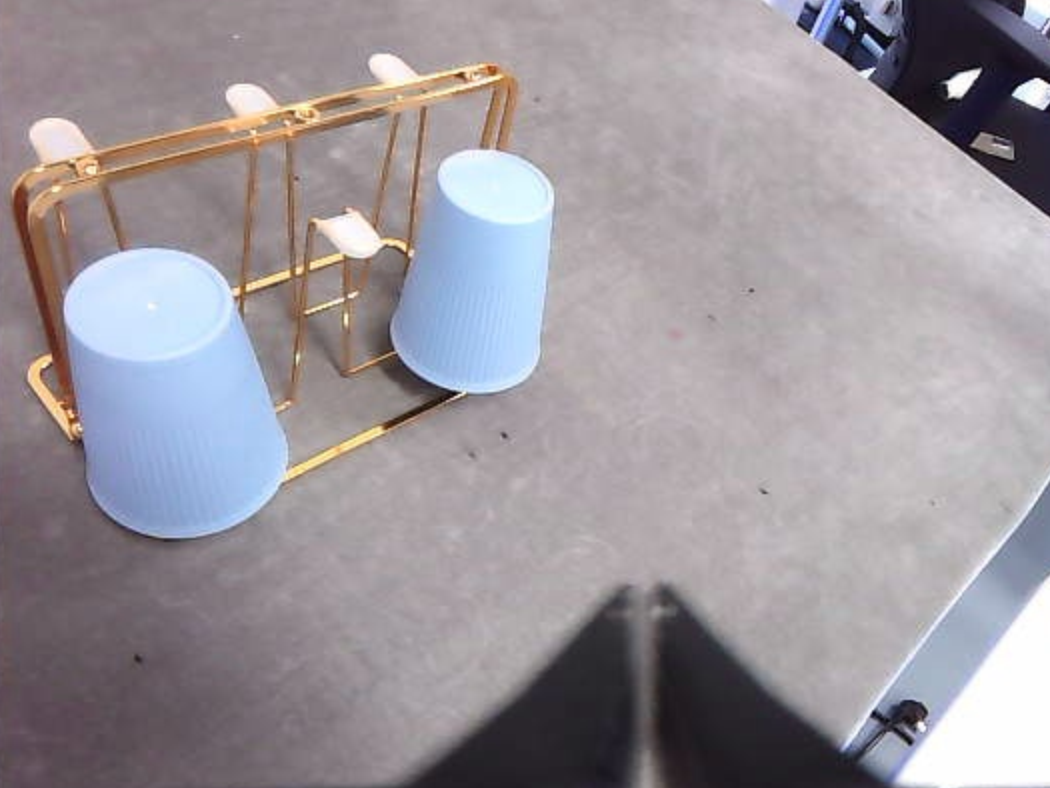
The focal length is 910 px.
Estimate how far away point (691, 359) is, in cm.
62.5
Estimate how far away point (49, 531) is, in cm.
42.5
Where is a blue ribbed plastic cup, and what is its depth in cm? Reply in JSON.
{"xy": [181, 431], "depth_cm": 35.4}
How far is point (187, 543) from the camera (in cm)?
44.1
